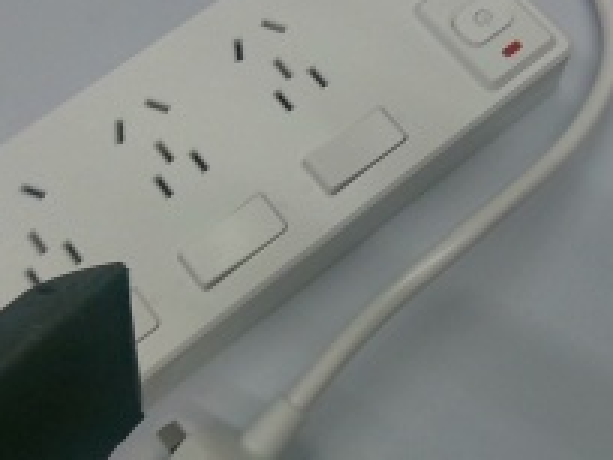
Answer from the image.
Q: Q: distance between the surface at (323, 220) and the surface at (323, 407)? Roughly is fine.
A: 2 inches
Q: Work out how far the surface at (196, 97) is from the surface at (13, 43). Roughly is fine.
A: 3 inches
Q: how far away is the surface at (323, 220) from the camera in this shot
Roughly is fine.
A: 7 inches
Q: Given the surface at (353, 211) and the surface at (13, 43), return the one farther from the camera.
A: the surface at (13, 43)
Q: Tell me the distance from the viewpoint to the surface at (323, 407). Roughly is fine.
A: 8 inches
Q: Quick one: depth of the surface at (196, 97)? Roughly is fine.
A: 8 inches
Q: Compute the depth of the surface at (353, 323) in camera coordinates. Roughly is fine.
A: 7 inches
